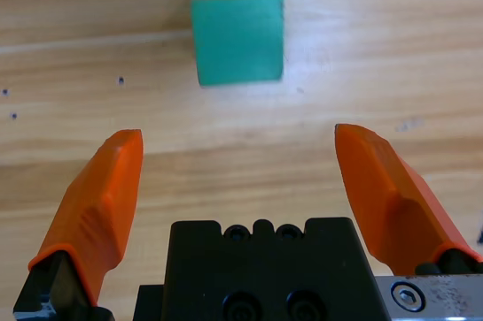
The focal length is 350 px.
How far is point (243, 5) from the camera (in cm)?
15.0
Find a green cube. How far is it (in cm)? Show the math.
Pixel: (237, 22)
Edge pixels: (194, 38), (283, 32)
Size in pixels = √((283 − 194)² + (38 − 32)²) = 89 px
Physical size ≈ 3.9 cm
Depth = focal length × physical size / size in pixels = 350 × 3.9 / 89 = 15.3 cm
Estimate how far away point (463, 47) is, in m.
0.205
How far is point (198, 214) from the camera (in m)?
0.254
